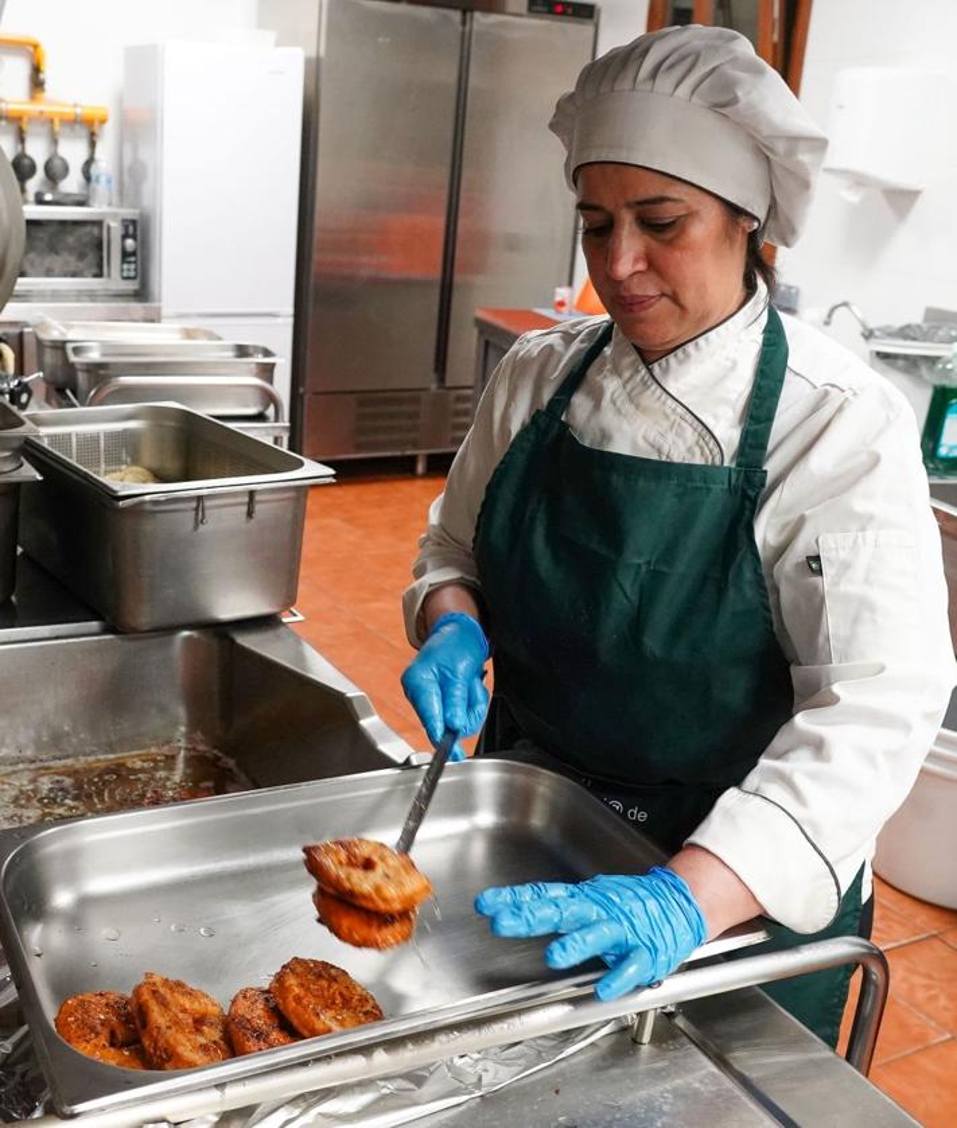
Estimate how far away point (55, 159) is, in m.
5.570
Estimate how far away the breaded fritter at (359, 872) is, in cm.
111.2
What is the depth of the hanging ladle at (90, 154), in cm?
564.5
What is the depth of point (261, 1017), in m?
0.979
